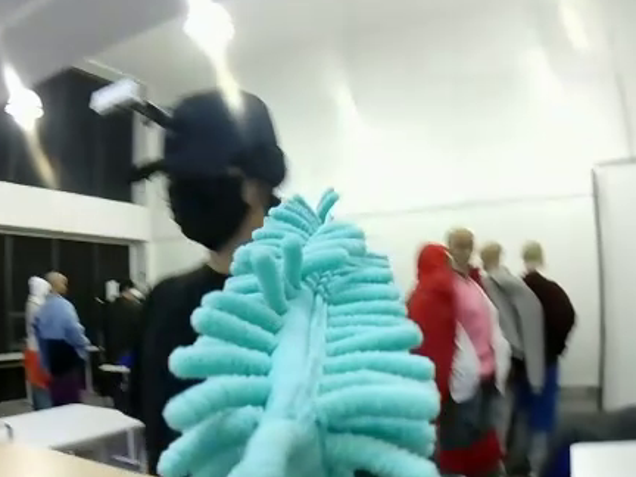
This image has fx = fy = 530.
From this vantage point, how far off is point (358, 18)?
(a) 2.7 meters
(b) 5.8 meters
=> b
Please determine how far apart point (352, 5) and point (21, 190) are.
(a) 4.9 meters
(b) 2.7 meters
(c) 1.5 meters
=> a
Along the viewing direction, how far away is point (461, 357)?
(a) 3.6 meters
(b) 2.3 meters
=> b
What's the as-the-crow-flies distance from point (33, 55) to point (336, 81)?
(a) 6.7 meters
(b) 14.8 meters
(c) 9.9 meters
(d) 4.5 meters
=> d
